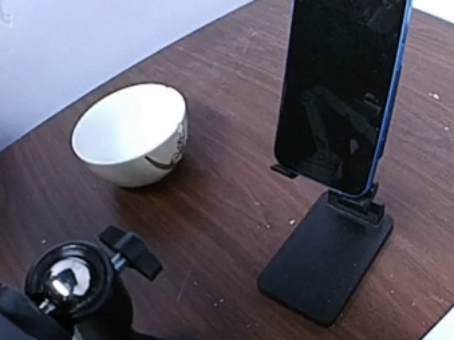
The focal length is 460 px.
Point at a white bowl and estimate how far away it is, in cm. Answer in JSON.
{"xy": [131, 131], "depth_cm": 46.4}
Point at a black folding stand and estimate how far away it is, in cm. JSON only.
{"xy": [326, 260], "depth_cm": 34.7}
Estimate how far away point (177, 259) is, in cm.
38.9
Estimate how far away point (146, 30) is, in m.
0.66
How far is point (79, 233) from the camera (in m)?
0.43
